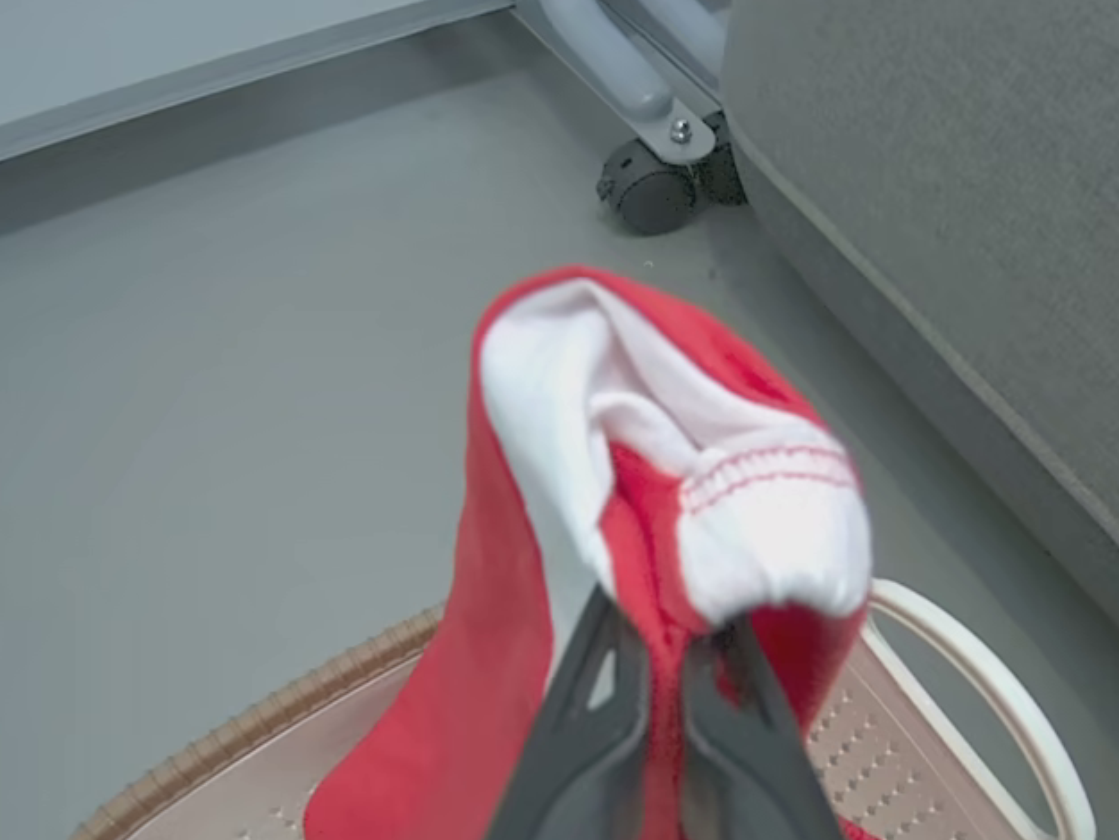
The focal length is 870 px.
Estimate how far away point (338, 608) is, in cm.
44.1
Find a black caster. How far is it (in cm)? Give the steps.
Pixel: (642, 186)
Opposite edges: (604, 166), (689, 217)
Apparent span = √((689 − 604)² + (217 − 166)²) = 99 px
Actual span ≈ 6.2 cm
Distance from the camera = focal length × actual span / apparent span = 870 × 6.2 / 99 = 54.5 cm
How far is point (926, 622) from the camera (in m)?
0.274
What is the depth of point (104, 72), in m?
0.488
